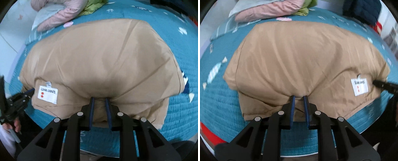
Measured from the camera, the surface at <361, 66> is 12.5 cm away.
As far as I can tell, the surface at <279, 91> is 10.4 cm from the camera.
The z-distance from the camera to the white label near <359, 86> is 11.9 cm.
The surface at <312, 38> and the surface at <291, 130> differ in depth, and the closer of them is the surface at <291, 130>.
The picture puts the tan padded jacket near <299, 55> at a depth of 11.6 cm.
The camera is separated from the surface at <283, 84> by 10.5 cm.
